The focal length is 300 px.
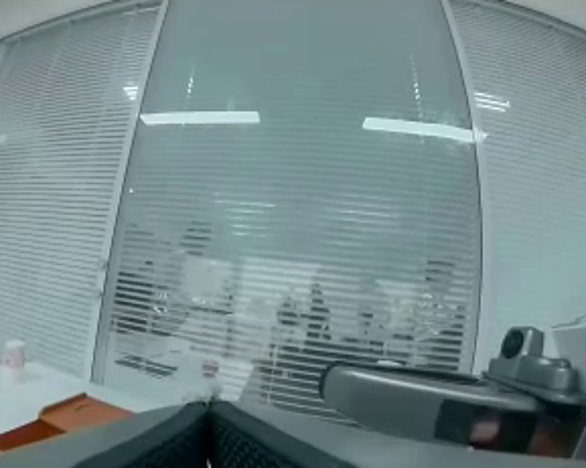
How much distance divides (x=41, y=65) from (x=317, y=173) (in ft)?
4.546

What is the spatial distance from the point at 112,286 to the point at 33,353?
408 millimetres

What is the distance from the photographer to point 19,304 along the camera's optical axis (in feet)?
2.546

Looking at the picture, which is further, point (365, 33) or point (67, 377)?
point (365, 33)

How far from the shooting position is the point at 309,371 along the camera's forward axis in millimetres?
784

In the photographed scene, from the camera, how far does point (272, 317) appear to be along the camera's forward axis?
813 mm

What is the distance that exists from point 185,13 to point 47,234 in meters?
1.051

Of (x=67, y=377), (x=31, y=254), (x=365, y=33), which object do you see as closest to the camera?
(x=67, y=377)

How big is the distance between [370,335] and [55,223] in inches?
42.35

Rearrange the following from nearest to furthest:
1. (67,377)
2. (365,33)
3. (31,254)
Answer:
1. (67,377)
2. (31,254)
3. (365,33)

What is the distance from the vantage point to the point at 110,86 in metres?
0.995

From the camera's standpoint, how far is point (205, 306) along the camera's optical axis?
31.93 inches

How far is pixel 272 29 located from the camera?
41.13 inches

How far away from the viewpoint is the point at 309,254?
856 millimetres

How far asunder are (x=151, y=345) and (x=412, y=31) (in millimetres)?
1398

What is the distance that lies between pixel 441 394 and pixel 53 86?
1580 millimetres

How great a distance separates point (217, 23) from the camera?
105.5cm

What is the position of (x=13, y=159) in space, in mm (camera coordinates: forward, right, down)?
(918, -1135, -354)

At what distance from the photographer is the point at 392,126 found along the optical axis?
0.956 metres

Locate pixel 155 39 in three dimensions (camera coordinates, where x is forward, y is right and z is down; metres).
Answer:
(1.023, -0.492, -0.790)

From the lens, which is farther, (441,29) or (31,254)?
(441,29)

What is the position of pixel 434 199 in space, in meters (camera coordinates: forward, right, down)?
(0.907, 0.413, -0.101)
